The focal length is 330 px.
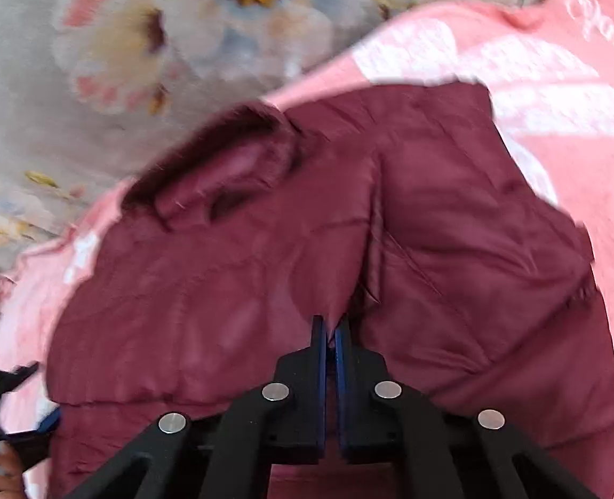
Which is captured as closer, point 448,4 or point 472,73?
point 472,73

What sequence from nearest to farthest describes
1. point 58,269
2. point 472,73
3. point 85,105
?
1. point 472,73
2. point 85,105
3. point 58,269

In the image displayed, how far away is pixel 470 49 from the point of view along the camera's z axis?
0.774ft

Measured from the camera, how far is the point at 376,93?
0.24m

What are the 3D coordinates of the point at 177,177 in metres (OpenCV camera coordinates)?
(-0.140, -0.077, 0.331)

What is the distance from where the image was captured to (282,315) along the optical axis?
0.500ft

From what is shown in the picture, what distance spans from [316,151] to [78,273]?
1.527 feet

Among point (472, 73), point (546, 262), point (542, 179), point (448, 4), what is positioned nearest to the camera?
point (546, 262)

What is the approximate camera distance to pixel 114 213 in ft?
1.53

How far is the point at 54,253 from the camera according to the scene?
54.7 centimetres

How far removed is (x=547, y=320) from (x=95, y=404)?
28.7 centimetres

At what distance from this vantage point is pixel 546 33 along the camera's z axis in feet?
0.72

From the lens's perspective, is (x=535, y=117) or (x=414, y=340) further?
(x=535, y=117)

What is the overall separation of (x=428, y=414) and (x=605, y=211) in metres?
0.14

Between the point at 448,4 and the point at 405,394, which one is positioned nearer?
the point at 405,394

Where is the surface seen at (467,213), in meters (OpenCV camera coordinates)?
(0.067, -0.015, 0.126)

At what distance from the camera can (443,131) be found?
0.517ft

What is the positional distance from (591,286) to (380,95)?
20.4 cm

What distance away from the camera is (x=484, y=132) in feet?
0.48

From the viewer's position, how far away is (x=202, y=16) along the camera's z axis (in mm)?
270

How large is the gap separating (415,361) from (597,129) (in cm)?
18.1

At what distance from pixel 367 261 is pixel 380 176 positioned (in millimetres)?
46

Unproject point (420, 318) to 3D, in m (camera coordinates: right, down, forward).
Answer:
(0.044, 0.027, 0.121)
